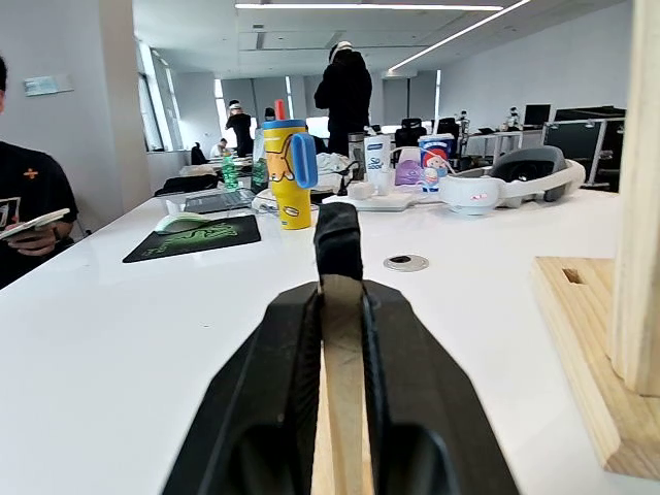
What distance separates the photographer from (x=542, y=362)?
7.58 inches

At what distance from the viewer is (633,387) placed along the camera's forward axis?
145 mm

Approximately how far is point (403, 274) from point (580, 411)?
0.623ft

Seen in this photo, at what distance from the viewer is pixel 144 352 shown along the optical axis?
0.24m

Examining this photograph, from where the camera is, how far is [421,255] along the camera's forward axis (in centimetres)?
37.5

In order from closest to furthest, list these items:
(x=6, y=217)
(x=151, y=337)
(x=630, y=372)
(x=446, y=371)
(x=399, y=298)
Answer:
(x=446, y=371)
(x=399, y=298)
(x=630, y=372)
(x=151, y=337)
(x=6, y=217)

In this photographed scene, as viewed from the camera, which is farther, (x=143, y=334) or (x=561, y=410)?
(x=143, y=334)

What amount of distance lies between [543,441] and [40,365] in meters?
0.33

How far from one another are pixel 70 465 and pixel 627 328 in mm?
281

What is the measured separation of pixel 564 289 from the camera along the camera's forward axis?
22.9 centimetres

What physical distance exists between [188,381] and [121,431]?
0.140 ft

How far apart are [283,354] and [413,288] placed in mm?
250

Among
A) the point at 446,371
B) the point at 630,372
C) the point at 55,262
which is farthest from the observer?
the point at 55,262

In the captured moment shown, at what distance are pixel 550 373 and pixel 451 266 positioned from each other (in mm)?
166

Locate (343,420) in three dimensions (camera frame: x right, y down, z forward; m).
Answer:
(0.002, 0.047, 0.099)

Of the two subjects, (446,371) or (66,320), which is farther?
(66,320)

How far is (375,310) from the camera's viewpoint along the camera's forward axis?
7.7 centimetres

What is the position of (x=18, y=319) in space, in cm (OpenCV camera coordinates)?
(-31.5, 4.8, 30.6)

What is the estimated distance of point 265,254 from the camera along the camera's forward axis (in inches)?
16.68

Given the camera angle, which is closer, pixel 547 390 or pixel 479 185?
pixel 547 390

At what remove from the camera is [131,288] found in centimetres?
35.3

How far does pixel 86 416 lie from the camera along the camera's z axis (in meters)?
0.19

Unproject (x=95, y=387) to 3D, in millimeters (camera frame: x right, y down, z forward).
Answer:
(-162, 78, 209)
